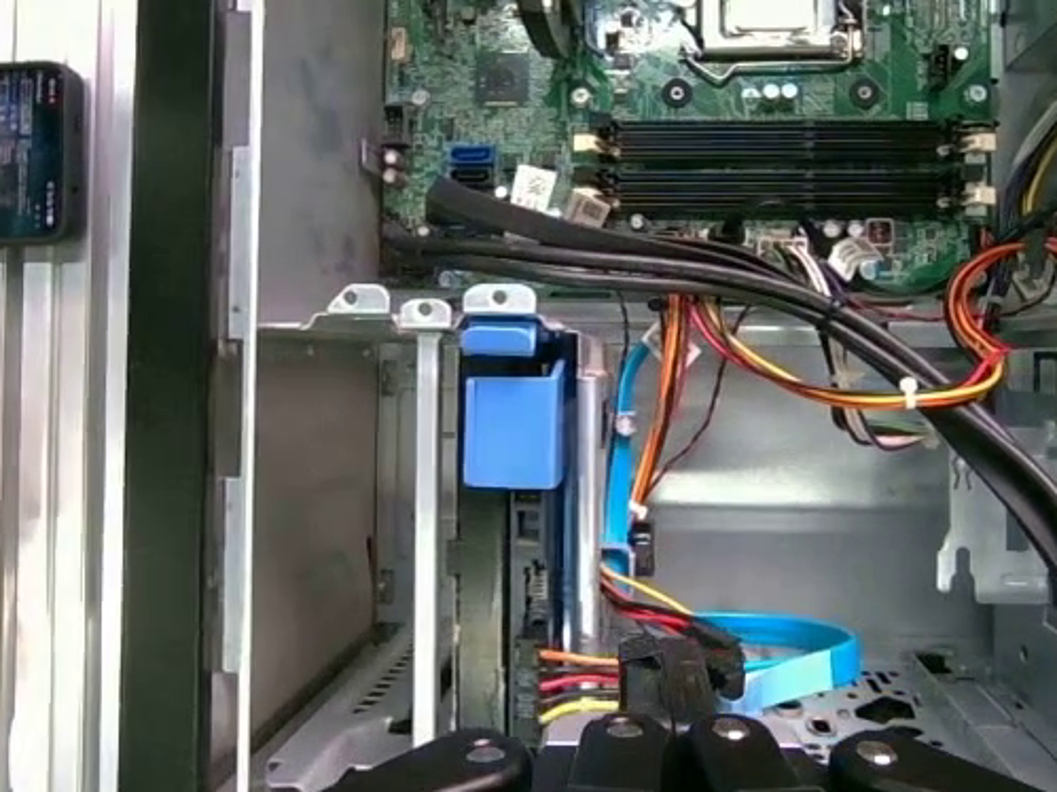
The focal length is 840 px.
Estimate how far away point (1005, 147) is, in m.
0.340
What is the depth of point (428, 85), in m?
0.347
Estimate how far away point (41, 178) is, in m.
0.361
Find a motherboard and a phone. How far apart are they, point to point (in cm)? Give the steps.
Motherboard: pixel (683, 28), depth ~ 34.2 cm
Phone: pixel (5, 119), depth ~ 36.3 cm
Difference across the image ~ 29.7 cm
Depth difference = 36.3 - 34.2 = 2.1 cm
Total distance = sqrt(difference across the image**2 + depth difference**2) = sqrt(29.7**2 + 2.1**2) = 29.8 cm
